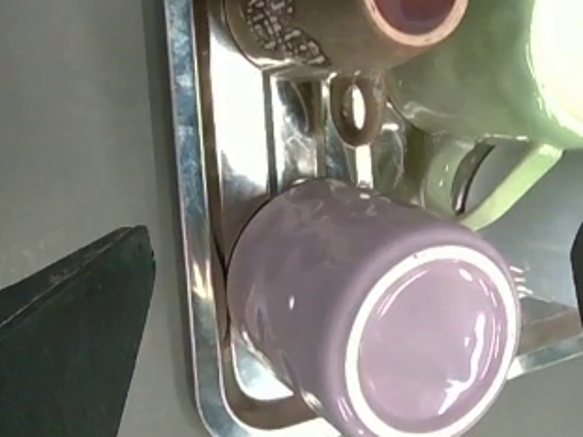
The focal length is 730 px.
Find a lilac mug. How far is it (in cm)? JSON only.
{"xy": [379, 308], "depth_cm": 23.7}
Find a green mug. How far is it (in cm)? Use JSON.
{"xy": [555, 55], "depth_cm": 25.7}
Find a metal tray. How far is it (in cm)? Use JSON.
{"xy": [252, 132], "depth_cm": 29.9}
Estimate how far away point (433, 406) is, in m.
0.25
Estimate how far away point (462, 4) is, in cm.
23.9
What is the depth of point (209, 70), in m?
0.28
